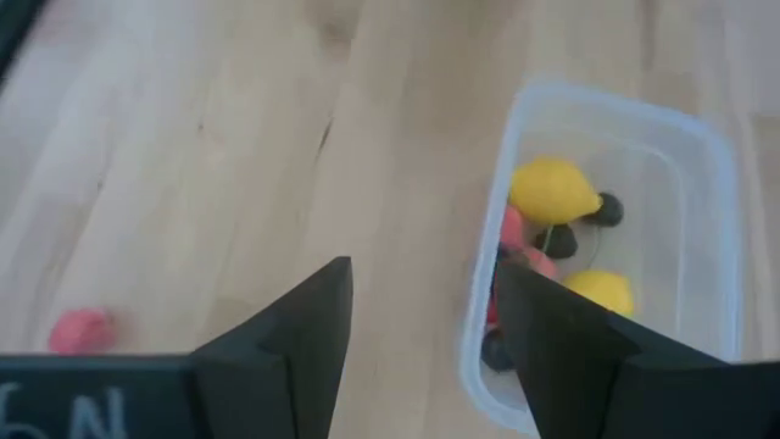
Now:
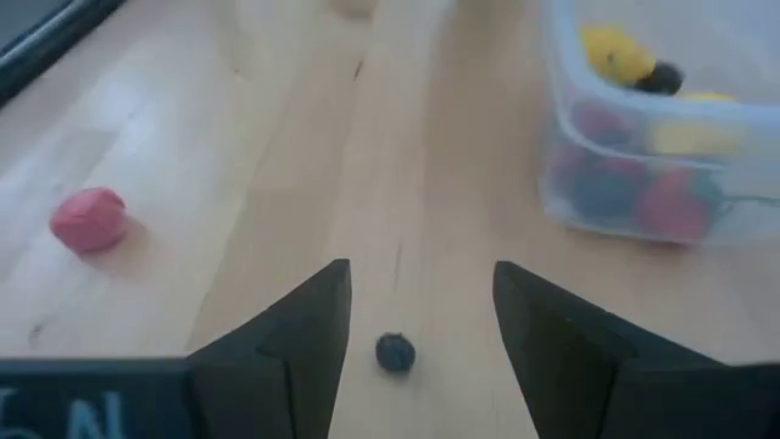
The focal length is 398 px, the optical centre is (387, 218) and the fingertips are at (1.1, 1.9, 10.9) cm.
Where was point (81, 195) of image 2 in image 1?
[71, 319]
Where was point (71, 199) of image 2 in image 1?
[62, 321]
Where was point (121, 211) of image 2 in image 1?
[107, 328]
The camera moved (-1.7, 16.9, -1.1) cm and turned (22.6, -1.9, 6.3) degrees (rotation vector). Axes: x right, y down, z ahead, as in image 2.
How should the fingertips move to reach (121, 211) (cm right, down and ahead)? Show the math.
In image 1: (107, 328)
Lens distortion: small
With the camera's turn undone = (107, 328) rotated by (-22.6, 1.9, -6.3) degrees = (89, 563)
Parallax in y = 563 - 211 = 352 px
Pixels from centre = 563 - 218 = 345 px
Depth = (focal length · move down - pixels from centre · move ahead) / parallax = (398 · 16.9 - 345 · (-1.1)) / 352 = (6726.2 - (-379.5)) / 352 = 7105.7 / 352 = 20.2 cm
Right of the camera ≈ -13.7 cm
Down from the camera ≈ -0.4 cm
From the fingertips = (right, down, depth) - fingertips = (-13.7, -0.4, 20.2) - (1.1, 1.9, 10.9) = (-14.8, -2.3, 9.3) cm
Would closing now pinch that exact spot? no
